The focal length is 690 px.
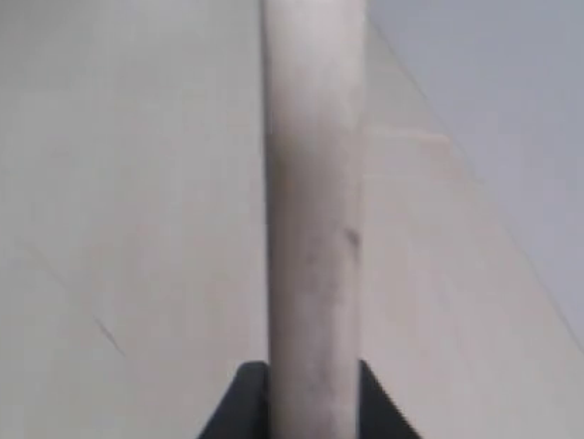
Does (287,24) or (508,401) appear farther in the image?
(508,401)

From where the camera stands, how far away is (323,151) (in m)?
0.071

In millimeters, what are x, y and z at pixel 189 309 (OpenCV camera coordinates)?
(-73, 64, 495)

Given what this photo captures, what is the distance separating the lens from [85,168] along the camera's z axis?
0.631 m

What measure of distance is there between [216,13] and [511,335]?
723 mm

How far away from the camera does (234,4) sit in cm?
111.2

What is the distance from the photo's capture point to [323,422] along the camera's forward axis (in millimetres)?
81

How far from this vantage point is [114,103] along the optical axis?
74.9cm

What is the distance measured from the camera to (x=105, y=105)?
742mm

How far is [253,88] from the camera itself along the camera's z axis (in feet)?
2.768

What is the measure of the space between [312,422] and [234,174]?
23.24 inches

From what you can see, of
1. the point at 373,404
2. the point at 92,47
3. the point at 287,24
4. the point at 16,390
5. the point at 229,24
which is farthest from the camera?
the point at 229,24

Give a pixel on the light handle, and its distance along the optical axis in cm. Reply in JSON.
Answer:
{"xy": [315, 163], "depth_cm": 7.2}

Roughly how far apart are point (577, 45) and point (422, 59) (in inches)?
13.65

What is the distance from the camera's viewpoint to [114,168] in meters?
0.640

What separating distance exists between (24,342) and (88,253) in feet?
0.331

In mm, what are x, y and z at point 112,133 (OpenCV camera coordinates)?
(-179, -86, 695)

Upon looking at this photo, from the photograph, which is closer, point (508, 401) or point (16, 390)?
point (16, 390)
